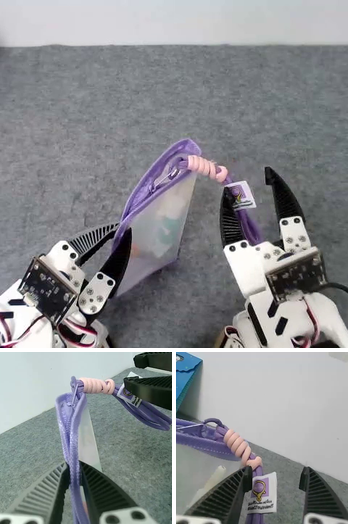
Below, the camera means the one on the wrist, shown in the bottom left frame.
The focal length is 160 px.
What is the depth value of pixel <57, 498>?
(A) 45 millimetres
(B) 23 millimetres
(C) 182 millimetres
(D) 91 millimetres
D

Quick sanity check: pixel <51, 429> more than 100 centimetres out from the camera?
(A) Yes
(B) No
B

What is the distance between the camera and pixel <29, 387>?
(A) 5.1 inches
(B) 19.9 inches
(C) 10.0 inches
B

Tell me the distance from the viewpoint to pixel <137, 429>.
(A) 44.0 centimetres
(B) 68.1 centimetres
A

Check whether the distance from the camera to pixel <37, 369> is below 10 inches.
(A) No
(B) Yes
A

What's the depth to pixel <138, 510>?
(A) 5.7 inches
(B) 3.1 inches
B

